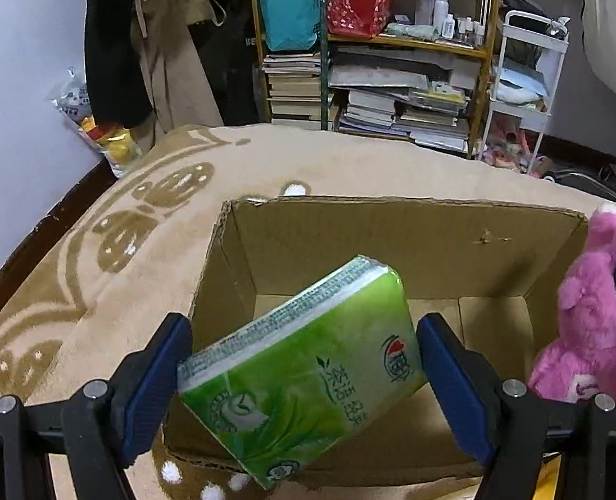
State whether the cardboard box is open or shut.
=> open
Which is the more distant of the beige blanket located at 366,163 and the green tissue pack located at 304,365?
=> beige blanket
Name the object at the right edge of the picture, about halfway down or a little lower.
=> a pink plush toy
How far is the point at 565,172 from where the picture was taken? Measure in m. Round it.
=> 1.02
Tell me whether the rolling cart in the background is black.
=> no, it's white
